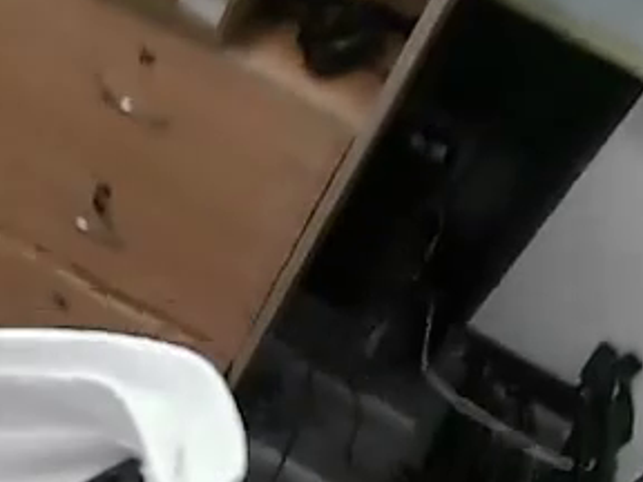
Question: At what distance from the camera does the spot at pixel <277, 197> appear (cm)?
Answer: 107 cm

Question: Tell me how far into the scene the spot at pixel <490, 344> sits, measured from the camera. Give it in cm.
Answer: 160 cm

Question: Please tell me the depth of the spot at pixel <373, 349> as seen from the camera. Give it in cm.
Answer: 164 cm

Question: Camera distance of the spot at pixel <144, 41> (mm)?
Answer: 1027 mm

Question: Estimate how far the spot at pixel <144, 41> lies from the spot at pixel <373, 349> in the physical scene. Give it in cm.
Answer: 77 cm

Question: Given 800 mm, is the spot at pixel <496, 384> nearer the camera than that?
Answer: no

